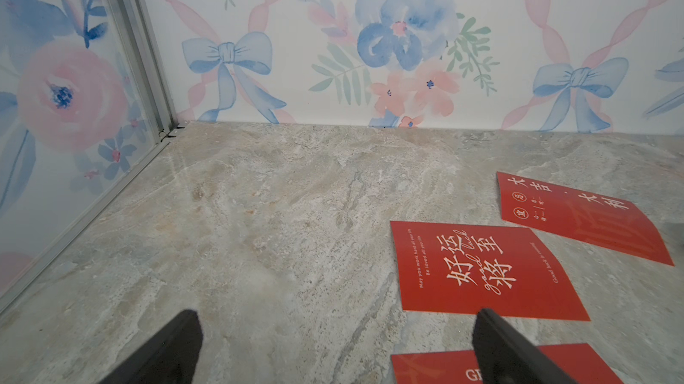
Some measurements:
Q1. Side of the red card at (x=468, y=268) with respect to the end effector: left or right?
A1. Right, I think.

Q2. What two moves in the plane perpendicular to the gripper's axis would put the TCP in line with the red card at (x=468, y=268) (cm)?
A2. The gripper should go 11.1 cm right and 10.2 cm down.

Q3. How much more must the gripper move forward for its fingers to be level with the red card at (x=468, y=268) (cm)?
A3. Around 11.6 cm forward.

